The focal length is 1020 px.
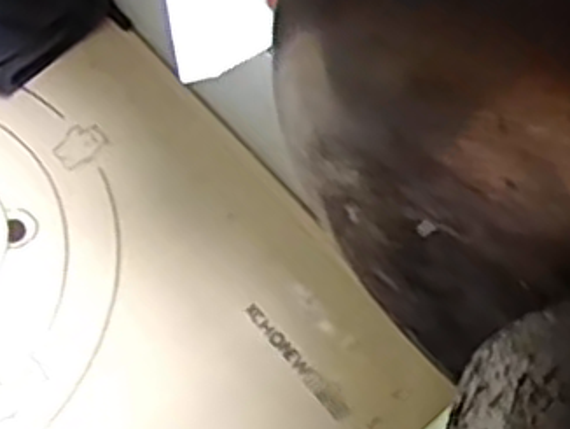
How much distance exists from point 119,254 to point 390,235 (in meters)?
0.532

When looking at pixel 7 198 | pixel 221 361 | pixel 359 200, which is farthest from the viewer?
pixel 7 198

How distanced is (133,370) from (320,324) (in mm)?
141

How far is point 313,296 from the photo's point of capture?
2.625ft

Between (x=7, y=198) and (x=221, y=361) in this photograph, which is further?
(x=7, y=198)

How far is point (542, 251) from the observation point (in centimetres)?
25.3

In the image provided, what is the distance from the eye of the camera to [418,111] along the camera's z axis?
269mm

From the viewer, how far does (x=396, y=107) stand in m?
0.273

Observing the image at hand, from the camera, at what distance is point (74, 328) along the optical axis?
79.6 cm

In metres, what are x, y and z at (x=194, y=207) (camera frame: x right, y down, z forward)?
(-0.073, -0.006, 0.853)

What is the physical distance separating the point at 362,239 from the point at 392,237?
2.9 cm

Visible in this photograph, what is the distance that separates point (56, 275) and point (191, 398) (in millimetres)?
152

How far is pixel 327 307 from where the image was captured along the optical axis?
791 millimetres

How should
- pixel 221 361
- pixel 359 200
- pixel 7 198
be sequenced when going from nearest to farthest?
pixel 359 200 → pixel 221 361 → pixel 7 198

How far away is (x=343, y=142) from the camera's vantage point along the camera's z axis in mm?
300

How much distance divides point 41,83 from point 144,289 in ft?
0.713

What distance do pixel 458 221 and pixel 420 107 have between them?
0.033 meters

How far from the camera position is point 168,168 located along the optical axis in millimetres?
870

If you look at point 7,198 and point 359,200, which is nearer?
point 359,200

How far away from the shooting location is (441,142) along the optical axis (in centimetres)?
26.4

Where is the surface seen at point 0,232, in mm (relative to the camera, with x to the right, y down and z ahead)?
(-221, 13, 834)

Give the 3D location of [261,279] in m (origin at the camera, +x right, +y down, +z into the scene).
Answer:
(-0.018, 0.050, 0.811)

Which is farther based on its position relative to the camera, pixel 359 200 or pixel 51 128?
pixel 51 128
